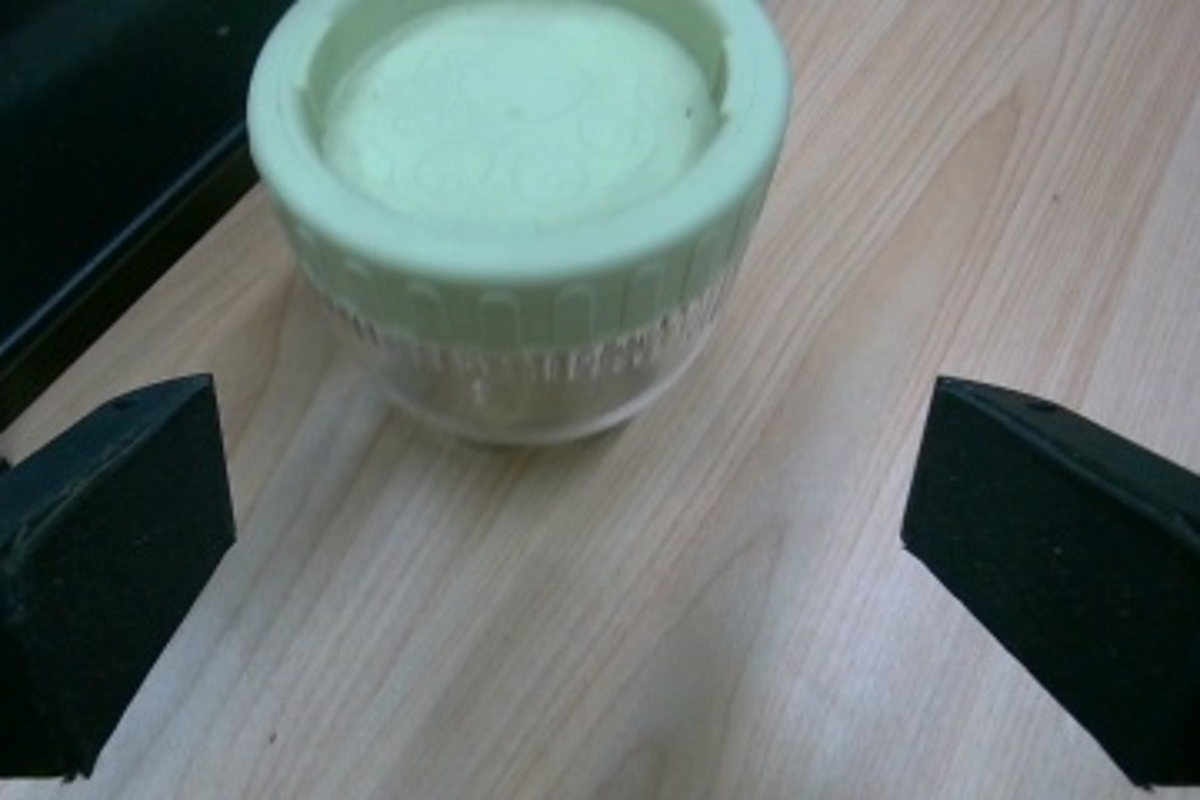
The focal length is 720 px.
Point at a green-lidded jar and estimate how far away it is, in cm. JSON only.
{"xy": [518, 148], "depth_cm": 11.0}
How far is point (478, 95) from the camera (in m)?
0.12
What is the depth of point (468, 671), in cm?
13.7
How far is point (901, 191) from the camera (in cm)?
18.3
